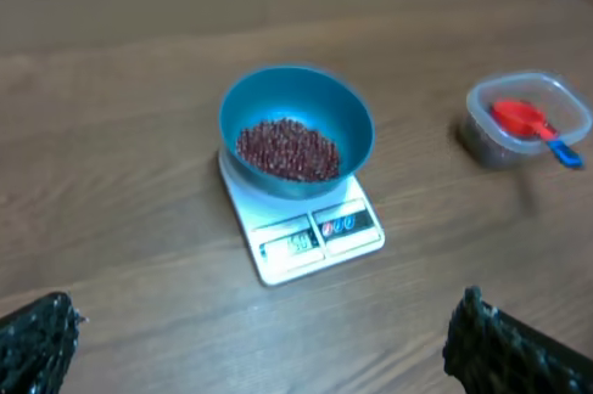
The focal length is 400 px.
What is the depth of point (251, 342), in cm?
38.8
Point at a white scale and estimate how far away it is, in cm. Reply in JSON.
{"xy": [307, 235], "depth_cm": 44.1}
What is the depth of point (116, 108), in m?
0.535
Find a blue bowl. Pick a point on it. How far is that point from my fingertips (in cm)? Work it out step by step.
Where the fingertips would meet: pixel (265, 316), depth: about 9.5 cm
Blue bowl: pixel (296, 91), depth: about 48.8 cm
Ahead = object depth - fingertip depth = 48.8 - 9.5 = 39.3 cm
Right of the fingertips: about 3.5 cm
Down from the fingertips: about -13.8 cm
Distance = sqrt(ahead^2 + right^2 + down^2) = sqrt(39.3^2 + 3.5^2 + (-13.8)^2) = 41.8 cm
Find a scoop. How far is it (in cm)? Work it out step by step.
Pixel: (518, 116)
Opposite edges: (494, 103), (574, 150)
Size in the image = sqrt((574 - 494)^2 + (150 - 103)^2) = 93 px
Actual size: about 11.7 cm
Depth = focal length * actual size / size in the image = 400 * 11.7 / 93 = 50.3 cm
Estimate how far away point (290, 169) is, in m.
0.435
